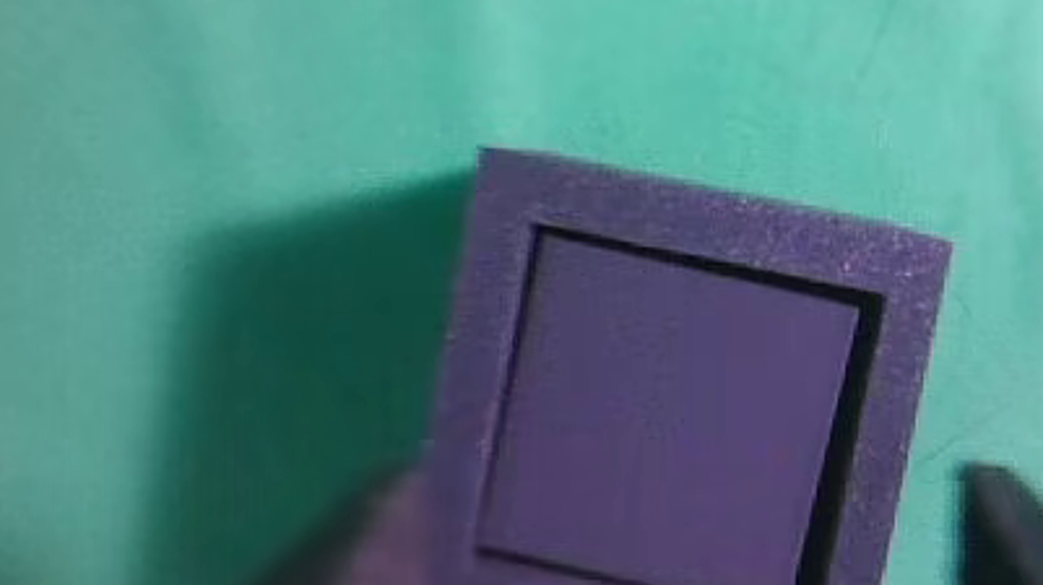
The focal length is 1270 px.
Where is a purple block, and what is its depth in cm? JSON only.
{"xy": [680, 367], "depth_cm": 22.7}
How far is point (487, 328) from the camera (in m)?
0.225
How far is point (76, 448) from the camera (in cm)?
31.3
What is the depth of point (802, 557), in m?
0.229
